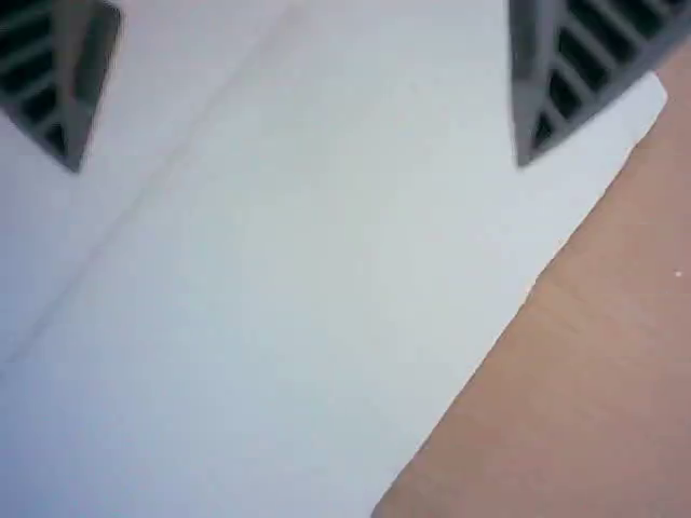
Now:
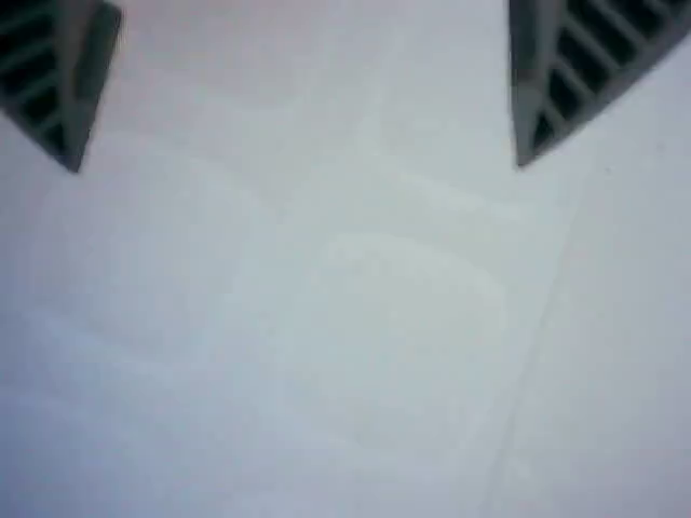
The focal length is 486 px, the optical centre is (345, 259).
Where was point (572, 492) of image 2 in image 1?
out of view
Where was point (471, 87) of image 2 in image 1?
out of view
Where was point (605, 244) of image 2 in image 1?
out of view
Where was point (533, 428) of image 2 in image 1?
out of view
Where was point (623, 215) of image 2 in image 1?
out of view
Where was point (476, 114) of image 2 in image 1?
out of view
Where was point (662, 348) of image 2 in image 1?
out of view
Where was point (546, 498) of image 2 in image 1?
out of view
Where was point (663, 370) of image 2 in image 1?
out of view
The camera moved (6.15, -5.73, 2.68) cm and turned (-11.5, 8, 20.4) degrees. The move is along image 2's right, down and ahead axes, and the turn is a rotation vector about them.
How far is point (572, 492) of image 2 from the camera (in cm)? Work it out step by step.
In image 1: out of view, so can't triangulate
Depth by eye ≈ 26.4 cm
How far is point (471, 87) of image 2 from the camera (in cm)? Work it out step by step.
In image 1: out of view, so can't triangulate
Depth by eye ≈ 25.5 cm
